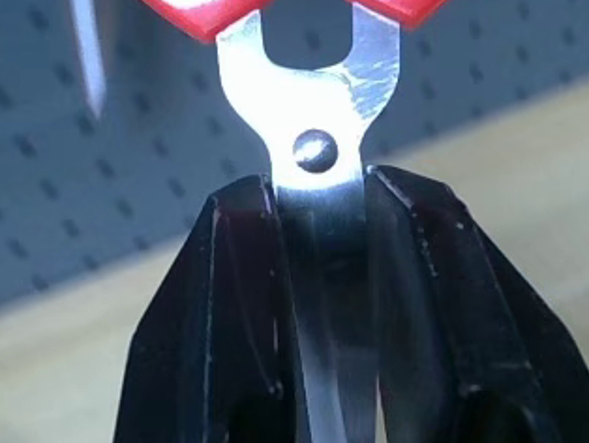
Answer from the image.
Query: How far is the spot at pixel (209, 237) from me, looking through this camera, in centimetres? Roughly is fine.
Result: 9 cm or so.
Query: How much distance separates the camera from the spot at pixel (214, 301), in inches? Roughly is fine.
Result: It's 3 in away.
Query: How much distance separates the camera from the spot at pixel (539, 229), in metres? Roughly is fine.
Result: That's 0.31 m.
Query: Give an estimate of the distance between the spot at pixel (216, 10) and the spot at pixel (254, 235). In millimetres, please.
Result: Roughly 31 mm in a straight line.
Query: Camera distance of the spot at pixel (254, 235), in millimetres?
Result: It's 86 mm away.
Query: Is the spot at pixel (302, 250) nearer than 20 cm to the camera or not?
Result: Yes
